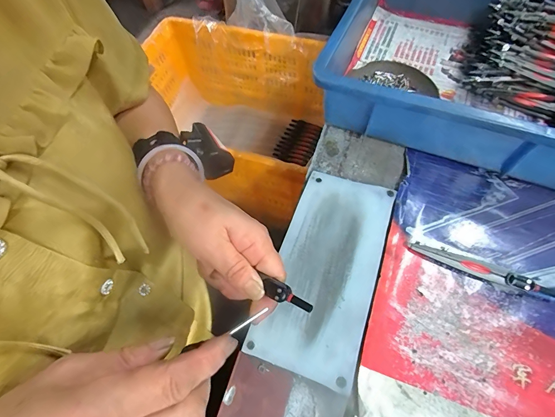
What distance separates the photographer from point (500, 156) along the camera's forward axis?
0.329 m

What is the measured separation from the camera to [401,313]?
289mm

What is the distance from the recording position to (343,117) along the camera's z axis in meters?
0.370

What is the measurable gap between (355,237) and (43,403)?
0.258 m

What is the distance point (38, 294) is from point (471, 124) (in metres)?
0.373

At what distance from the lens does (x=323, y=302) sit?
0.290 metres

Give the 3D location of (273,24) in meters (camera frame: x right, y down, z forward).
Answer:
(-0.009, -0.400, 0.702)

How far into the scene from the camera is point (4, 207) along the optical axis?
0.596 feet

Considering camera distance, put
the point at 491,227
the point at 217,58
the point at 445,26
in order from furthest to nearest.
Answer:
the point at 217,58 → the point at 445,26 → the point at 491,227

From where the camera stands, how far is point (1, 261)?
7.56 inches

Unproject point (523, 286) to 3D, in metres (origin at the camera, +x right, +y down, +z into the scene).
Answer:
(0.222, 0.071, 0.292)

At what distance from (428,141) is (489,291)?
16.1cm

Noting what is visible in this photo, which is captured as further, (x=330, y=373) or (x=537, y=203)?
(x=537, y=203)

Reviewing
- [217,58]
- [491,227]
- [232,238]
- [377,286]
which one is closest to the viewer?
[232,238]

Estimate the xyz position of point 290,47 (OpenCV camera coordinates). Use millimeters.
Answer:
(28, -354, 712)

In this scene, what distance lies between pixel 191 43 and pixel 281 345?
0.783 metres

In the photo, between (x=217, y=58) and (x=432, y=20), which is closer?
(x=432, y=20)

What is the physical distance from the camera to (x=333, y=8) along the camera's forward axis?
4.658 ft

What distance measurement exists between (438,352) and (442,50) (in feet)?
1.325

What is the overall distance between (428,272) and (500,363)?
89mm

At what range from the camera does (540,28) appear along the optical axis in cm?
38.3

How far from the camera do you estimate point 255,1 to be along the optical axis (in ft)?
2.221

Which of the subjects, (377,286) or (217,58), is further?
(217,58)
